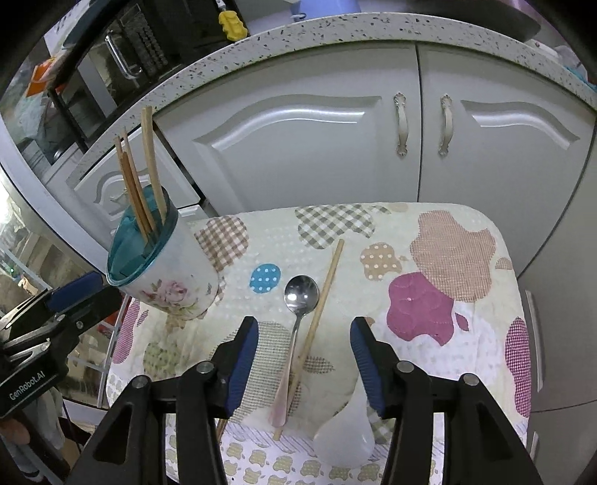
1. What's the camera depth reading for the surface at (137, 156)? Round it.
34cm
2. Distance of the surface at (166, 395) from the lens? Round it.
6cm
3. quick check: the surface at (327, 345) or the surface at (173, 126) closer to cam?
the surface at (327, 345)
4. i need the depth for the surface at (445, 210)
Round it.
26cm
5. Judge whether the surface at (143, 171) lies more than 80cm away from the camera.
no
